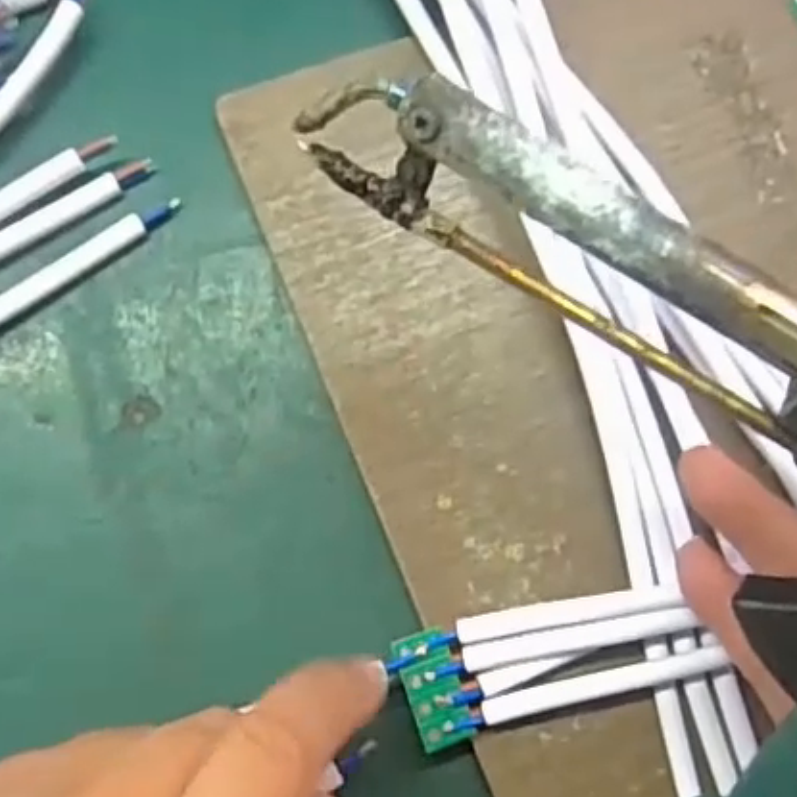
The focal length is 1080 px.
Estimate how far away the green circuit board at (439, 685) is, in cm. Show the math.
Edge pixels: (400, 642), (447, 753)
True size ≈ 3.0 cm
Apparent size = √((447 - 400)² + (753 - 642)²) = 121 px
Distance from the camera = focal length × true size / apparent size = 1080 × 3.0 / 121 = 26.8 cm
